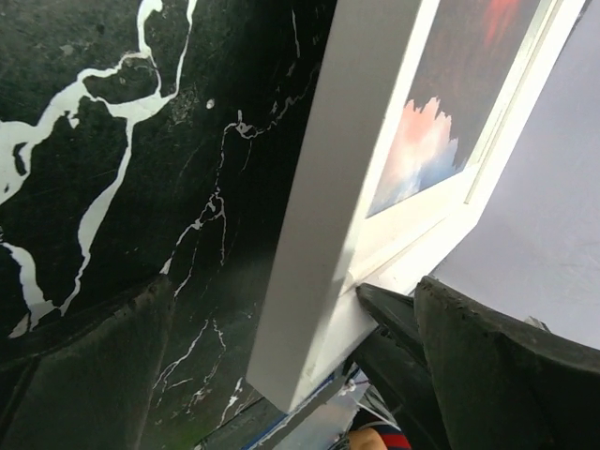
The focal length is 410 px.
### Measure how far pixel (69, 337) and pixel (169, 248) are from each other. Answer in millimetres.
The distance is about 60 mm.

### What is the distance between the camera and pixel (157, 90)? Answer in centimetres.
10.7 cm or so.

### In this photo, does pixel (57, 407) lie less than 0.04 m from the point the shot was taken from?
No.

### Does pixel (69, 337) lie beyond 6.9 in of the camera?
No.

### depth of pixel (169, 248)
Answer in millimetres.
I'd estimate 142 mm.

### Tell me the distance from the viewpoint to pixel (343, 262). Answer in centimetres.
The camera is 13.8 cm from pixel (343, 262).

